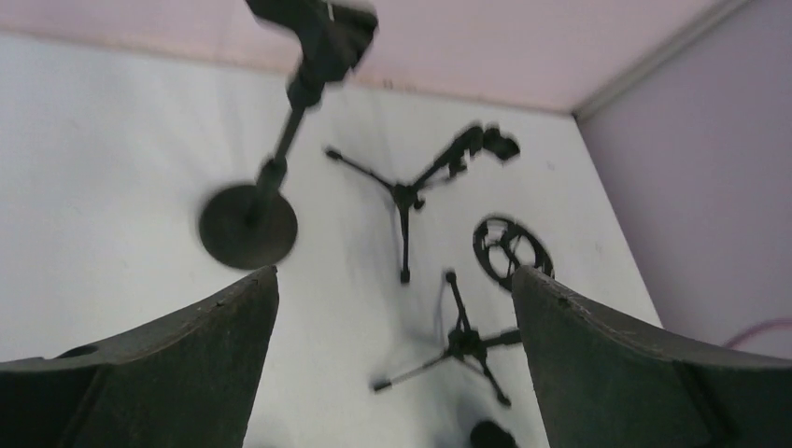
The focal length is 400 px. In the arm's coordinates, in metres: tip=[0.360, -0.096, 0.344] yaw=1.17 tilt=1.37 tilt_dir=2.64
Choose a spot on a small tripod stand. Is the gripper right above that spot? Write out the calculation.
Small tripod stand: at (466, 343)
Spot straight below the gripper: (257, 374)
Error right in the picture ~ 0.226 m
Error up in the picture ~ 0.041 m
Picture right, in the arm's axes = (cos(yaw), sin(yaw)) = (cos(1.17), sin(1.17)) = (0.390, 0.921)
Picture up, in the arm's axes = (-sin(yaw), cos(yaw)) = (-0.921, 0.390)
Move = error right * picture right + error up * picture up = 0.226 * (0.390, 0.921) + 0.041 * (-0.921, 0.390) = (0.050, 0.224) m
New position = tip + move = (0.360, -0.096) + (0.050, 0.224) = (0.410, 0.128) m
Distance to move = sqrt(0.050**2 + 0.224**2) = 0.230 m
Lined up (within 0.02 m)? 0.230 >= 0.02, so no
